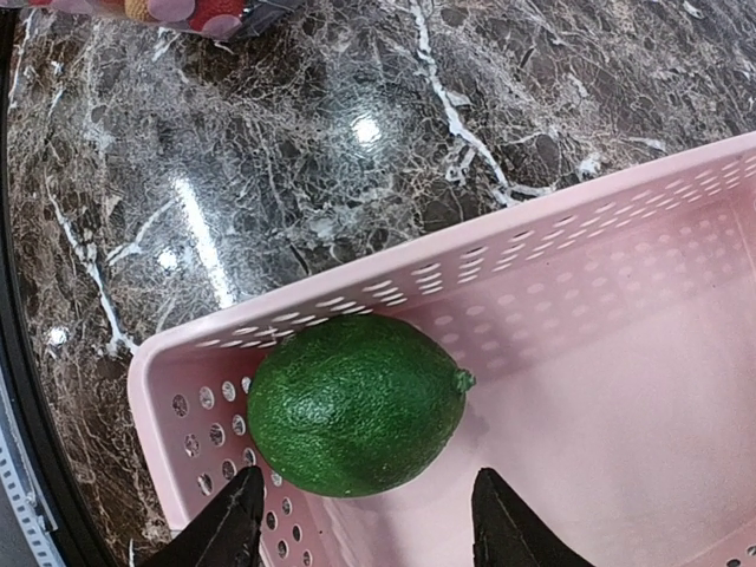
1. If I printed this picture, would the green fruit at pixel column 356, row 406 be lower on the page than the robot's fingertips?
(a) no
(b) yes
a
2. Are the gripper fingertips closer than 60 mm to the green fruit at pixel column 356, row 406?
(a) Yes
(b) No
a
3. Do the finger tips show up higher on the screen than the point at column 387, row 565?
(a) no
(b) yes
b
